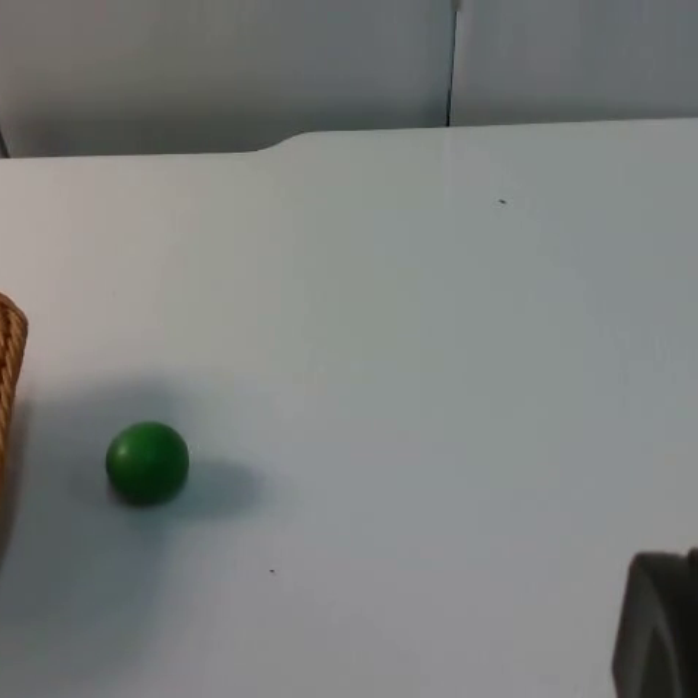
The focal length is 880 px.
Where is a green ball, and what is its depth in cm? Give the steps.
Location: (149, 457)
Endpoints: (106, 463), (188, 463)
Span in pixels = 188 - 106 = 82 px
Actual span ≈ 4.2 cm
Depth = focal length · actual span / span in pixels = 880 · 4.2 / 82 = 45.1 cm
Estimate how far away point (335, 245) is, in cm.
64.8
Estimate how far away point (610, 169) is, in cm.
70.7
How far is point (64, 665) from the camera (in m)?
0.42
